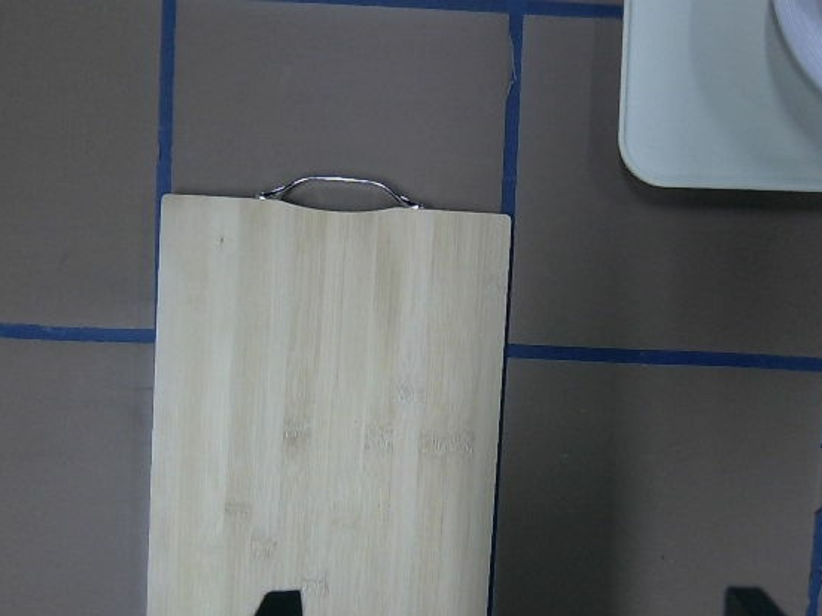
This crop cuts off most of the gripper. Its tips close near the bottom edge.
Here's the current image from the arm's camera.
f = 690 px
forward gap from fingertips along the gripper's axis to the bamboo cutting board at pixel (328, 342): 329mm
the bamboo cutting board at pixel (328, 342) left/right of gripper: left
the bamboo cutting board at pixel (328, 342) vert. offset from the tool axis, wrist cam: 32mm up
